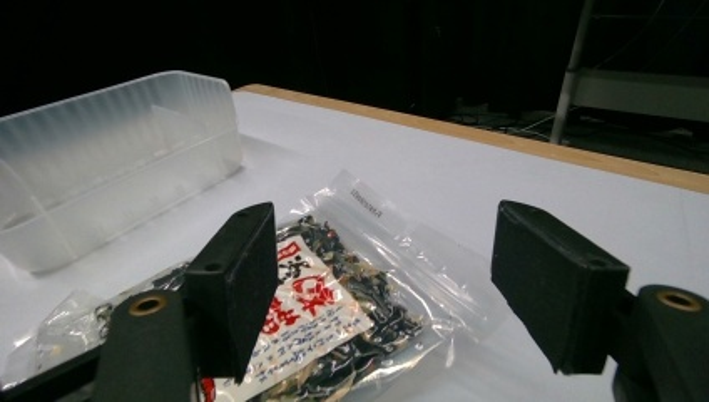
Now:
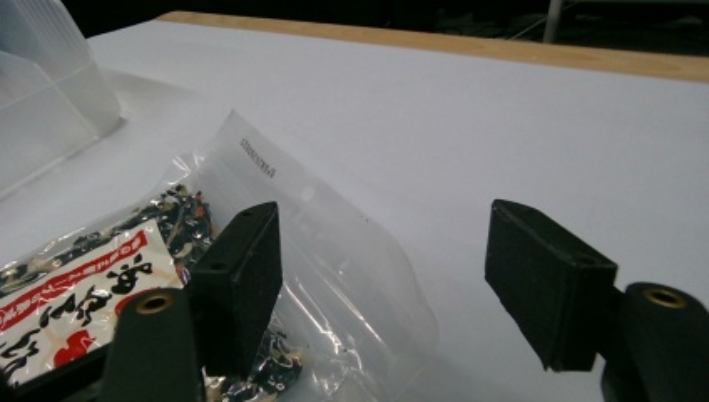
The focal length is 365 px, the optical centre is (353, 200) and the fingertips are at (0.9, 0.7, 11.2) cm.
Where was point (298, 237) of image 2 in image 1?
[406, 255]
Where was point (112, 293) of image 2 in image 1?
[286, 277]
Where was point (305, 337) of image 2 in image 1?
[422, 310]
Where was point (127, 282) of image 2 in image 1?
[295, 271]
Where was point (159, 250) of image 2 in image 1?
[310, 254]
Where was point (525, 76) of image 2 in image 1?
[549, 167]
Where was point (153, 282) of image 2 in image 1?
[313, 273]
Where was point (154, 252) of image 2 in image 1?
[308, 255]
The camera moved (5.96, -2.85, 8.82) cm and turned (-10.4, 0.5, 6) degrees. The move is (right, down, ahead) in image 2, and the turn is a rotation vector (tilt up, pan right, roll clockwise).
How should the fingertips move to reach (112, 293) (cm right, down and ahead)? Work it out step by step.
In image 1: (286, 277)
Lens distortion: small
With the camera's turn undone = (286, 277) rotated by (10.4, -0.5, -6) degrees = (289, 216)
Shift in x = 289 − 112 = 177 px
Pixels from centre = 289 − 353 = -64 px
Depth = (focal length × move right − pixels from centre × move ahead) / shift = (365 × 5.96 − (-64) × 8.82) / 177 = (2175.4 − (-564.48)) / 177 = 2739.88 / 177 = 15.5 cm
Right of the camera ≈ -10.4 cm
Down from the camera ≈ 4.0 cm
Offset = (right, down, depth) − fingertips = (-10.4, 4.0, 15.5) − (0.9, 0.7, 11.2) = (-11.3, 3.3, 4.3) cm
Between the fingers? no
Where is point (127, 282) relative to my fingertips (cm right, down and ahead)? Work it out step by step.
In image 1: (295, 271)
Lens distortion: small
With the camera's turn undone = (295, 271) rotated by (10.4, -0.5, -6) degrees = (297, 210)
Shift in x = 297 − 127 = 170 px
Pixels from centre = 297 − 353 = -56 px
Depth = (focal length × move right − pixels from centre × move ahead) / shift = (365 × 5.96 − (-56) × 8.82) / 170 = (2175.4 − (-493.92)) / 170 = 2669.32 / 170 = 15.7 cm
Right of the camera = (x − centre x) × depth / focal length = (127 − 353) × 15.7 / 365 = -9.7 cm
Down from the camera = (y − centre y) × depth / focal length = (282 − 200) × 15.7 / 365 = 3.5 cm
Offset = (right, down, depth) − fingertips = (-9.7, 3.5, 15.7) − (0.9, 0.7, 11.2) = (-10.6, 2.8, 4.5) cm
Between the fingers? no
